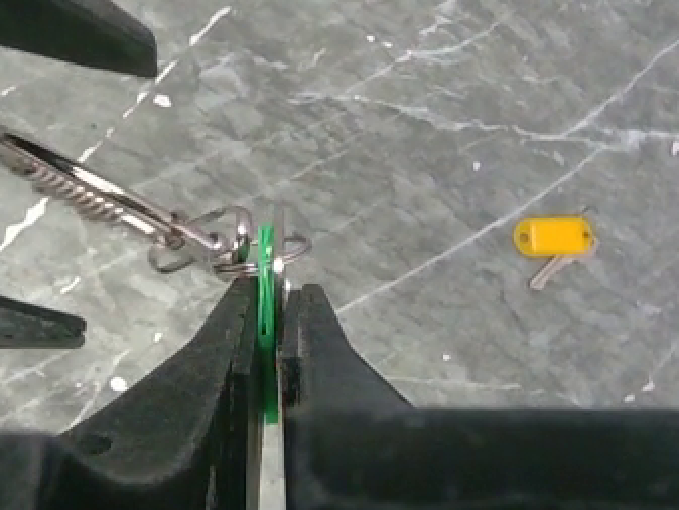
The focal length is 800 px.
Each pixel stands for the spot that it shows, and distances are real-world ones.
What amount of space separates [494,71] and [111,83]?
21.7 cm

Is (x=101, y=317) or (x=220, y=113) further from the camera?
(x=220, y=113)

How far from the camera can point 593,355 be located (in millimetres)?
463

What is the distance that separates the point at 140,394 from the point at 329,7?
36.9 centimetres

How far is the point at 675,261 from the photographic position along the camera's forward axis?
487 millimetres

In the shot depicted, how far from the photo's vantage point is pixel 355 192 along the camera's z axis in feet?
1.396

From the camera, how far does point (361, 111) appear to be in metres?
0.431

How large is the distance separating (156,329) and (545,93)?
0.262 metres

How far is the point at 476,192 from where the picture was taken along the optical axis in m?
0.448

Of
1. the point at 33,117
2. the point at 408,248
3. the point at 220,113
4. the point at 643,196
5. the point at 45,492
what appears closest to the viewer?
the point at 45,492

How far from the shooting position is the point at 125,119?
390 millimetres

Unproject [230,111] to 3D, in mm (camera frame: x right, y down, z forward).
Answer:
(-57, -75, 408)

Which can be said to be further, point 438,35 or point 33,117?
point 438,35

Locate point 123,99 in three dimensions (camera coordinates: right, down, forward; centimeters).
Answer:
(-10.9, -7.8, 39.1)

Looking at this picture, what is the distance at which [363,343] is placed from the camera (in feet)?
1.375

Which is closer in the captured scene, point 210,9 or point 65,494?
point 65,494

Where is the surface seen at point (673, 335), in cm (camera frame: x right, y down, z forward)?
(19.9, 4.7, 48.2)

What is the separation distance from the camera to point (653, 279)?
1.576 feet

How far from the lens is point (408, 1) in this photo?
44.5cm

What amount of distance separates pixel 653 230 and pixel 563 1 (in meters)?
0.150

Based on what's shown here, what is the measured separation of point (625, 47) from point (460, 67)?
0.383 feet

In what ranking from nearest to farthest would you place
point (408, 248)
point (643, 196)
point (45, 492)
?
point (45, 492)
point (408, 248)
point (643, 196)

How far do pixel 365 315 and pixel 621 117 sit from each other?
0.675 feet
